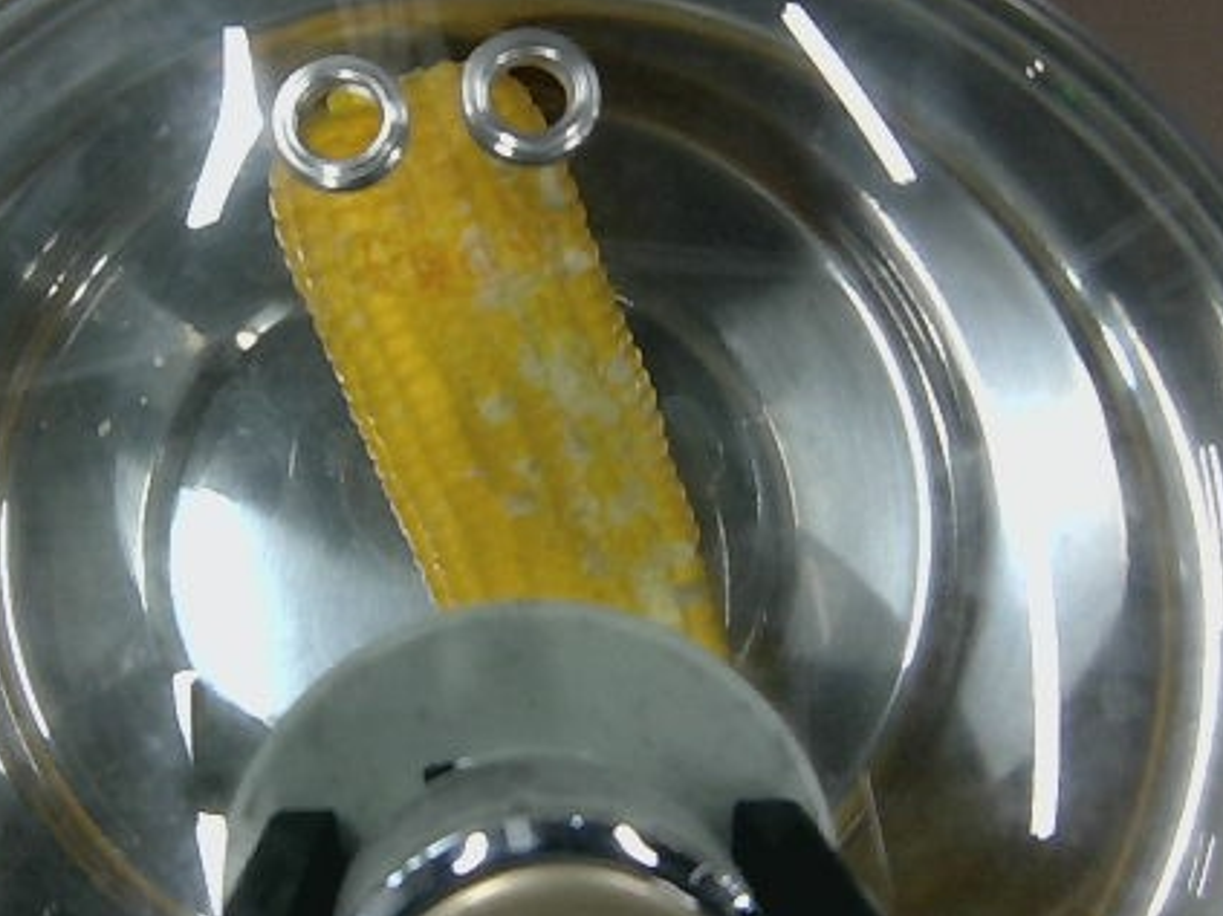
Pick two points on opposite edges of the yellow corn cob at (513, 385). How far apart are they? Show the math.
True span ~ 4.9 cm
Opposite edges: (367, 446), (629, 337)
Apparent span = sqrt((629 - 367)**2 + (446 - 337)**2) = 284 px
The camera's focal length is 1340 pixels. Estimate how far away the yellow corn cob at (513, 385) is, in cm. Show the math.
Distance from the camera = focal length * true span / apparent span = 1340 * 4.9 / 284 = 23.1 cm
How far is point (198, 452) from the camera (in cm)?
27.6
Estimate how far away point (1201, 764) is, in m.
0.205
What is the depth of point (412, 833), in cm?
13.8
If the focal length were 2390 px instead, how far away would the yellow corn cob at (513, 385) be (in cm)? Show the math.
Distance from the camera = focal length * true span / apparent span = 2390 * 4.9 / 284 = 41.2 cm
